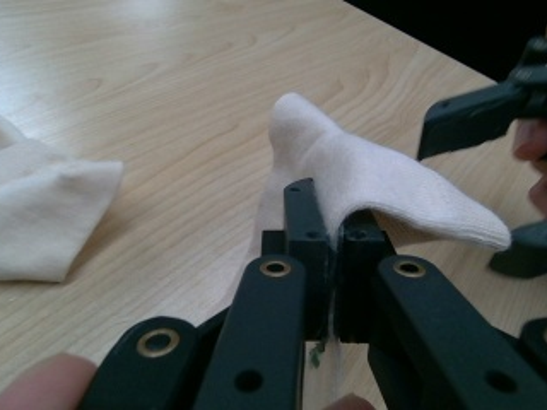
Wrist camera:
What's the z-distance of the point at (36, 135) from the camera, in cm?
That's 21.9 cm.
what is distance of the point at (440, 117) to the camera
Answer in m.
I'd say 0.137 m.
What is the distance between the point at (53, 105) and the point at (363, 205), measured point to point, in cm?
roughly 23.1 cm
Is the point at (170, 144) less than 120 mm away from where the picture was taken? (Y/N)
N
